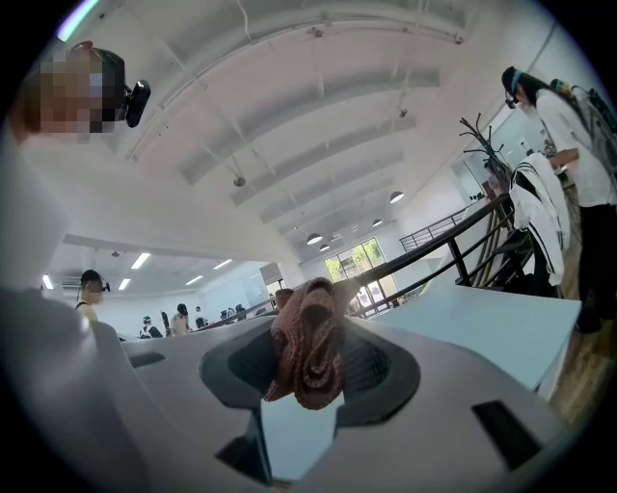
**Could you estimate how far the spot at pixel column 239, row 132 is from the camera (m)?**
1.836m or so.

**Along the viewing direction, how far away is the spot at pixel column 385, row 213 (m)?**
6.303m from the camera.

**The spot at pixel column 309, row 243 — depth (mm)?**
About 4343mm from the camera.

